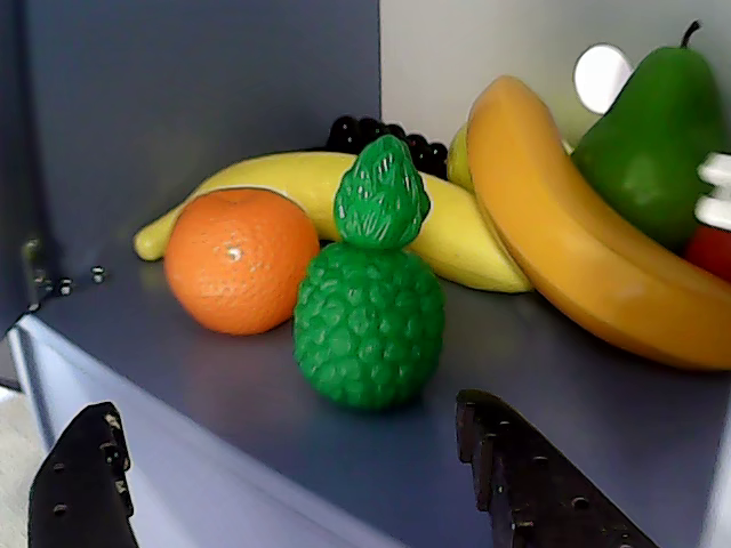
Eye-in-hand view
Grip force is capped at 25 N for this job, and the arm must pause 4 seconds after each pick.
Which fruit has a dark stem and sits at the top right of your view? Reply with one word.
Pear
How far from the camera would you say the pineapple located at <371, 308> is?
20 cm
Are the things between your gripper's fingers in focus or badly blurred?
In fairly clear focus
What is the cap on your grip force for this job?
25 N
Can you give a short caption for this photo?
Toy fruit on a grey shelf
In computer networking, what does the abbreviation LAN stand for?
Local area network
